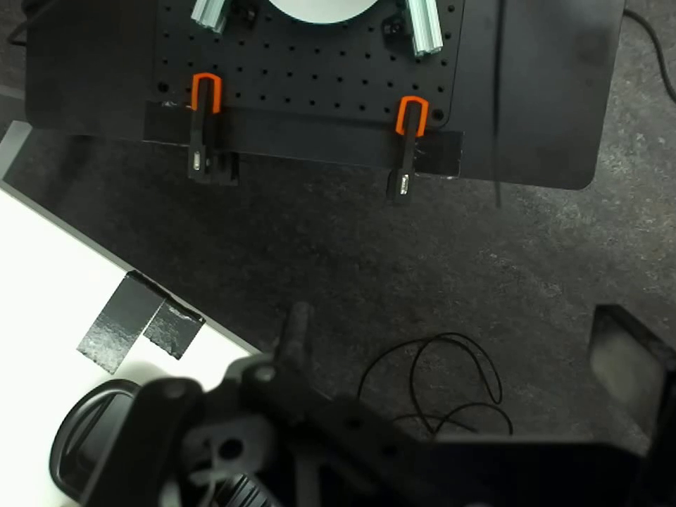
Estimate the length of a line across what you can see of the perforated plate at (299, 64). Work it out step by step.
Physical size ≈ 30.2 cm
Edge pixels: (156, 41), (455, 64)
Size in the image = √((455 − 156)² + (64 − 41)²) = 300 px
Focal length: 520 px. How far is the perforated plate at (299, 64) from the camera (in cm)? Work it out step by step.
Distance = focal length × physical size ÷ size in the image = 520 × 30.2 ÷ 300 = 52.3 cm
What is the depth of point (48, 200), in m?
1.372
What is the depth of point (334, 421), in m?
0.091
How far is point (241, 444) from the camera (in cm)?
11.5
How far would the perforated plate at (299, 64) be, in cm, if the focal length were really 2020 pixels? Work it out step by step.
Distance = focal length × physical size ÷ size in the image = 2020 × 30.2 ÷ 300 = 203.3 cm
